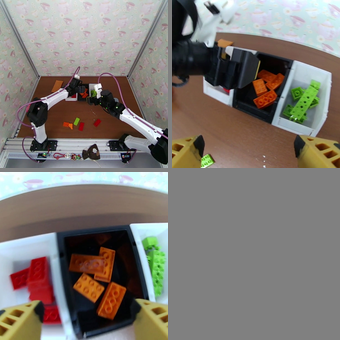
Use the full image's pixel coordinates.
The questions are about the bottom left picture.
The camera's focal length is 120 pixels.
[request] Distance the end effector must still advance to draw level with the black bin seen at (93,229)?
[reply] 10.8 centimeters
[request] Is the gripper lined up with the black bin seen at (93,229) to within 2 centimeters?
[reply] No
